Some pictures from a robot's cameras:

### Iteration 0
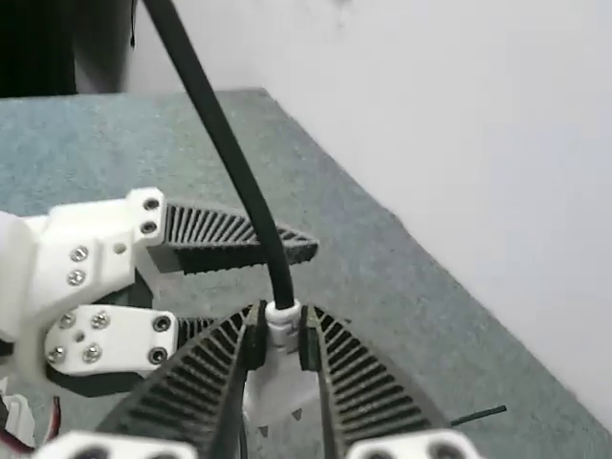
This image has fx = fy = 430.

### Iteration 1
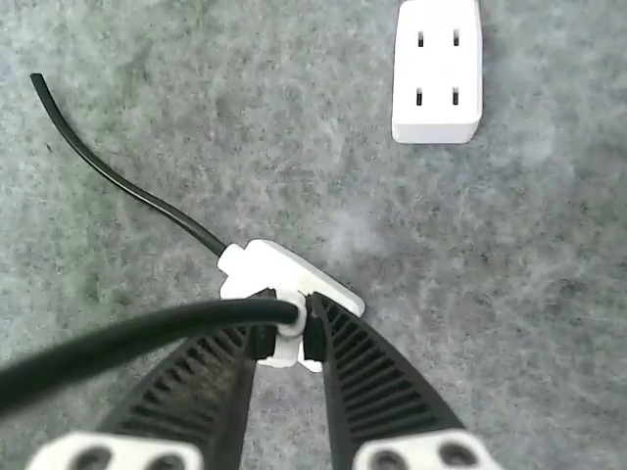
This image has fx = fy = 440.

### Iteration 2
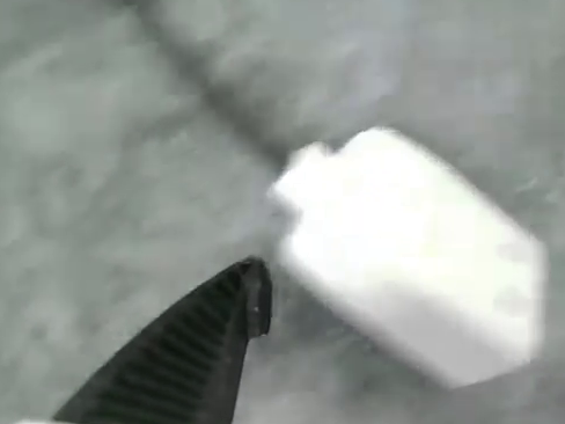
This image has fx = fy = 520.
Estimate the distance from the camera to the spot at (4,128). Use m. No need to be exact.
roughly 0.11 m
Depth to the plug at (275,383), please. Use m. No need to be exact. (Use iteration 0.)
roughly 0.13 m
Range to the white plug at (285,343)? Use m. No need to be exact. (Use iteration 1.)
roughly 0.13 m
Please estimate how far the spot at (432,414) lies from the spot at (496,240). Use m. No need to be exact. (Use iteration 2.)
roughly 0.06 m
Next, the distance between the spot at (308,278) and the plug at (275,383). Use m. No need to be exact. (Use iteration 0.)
roughly 0.37 m
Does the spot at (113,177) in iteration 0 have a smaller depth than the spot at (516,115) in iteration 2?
no
